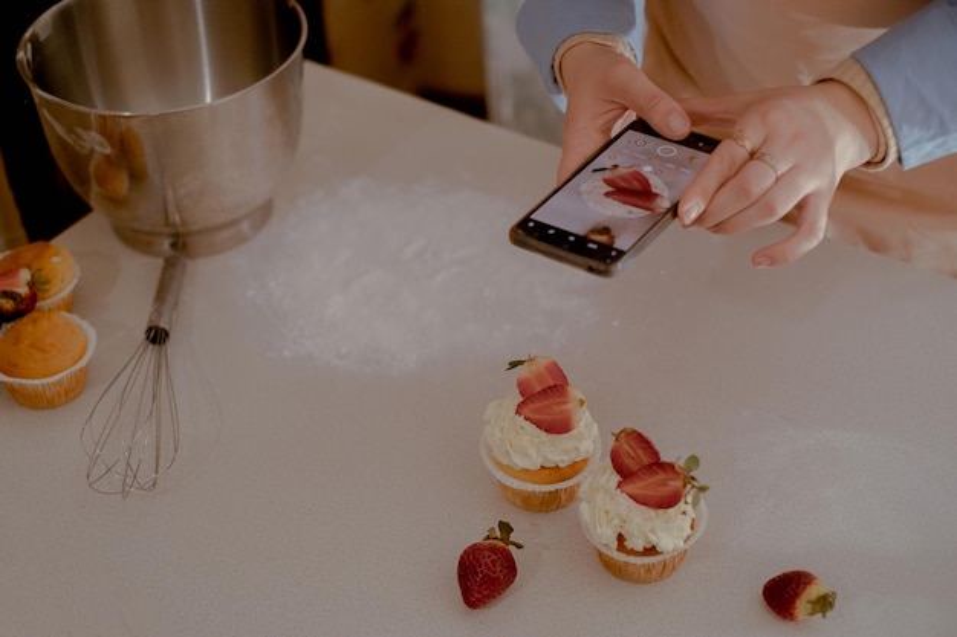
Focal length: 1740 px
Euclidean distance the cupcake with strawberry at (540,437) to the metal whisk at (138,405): 292 mm
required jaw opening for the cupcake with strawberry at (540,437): 74 mm
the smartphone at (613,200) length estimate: 134 mm
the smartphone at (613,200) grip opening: 67 mm
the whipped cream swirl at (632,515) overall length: 71 mm
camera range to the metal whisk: 1198 mm
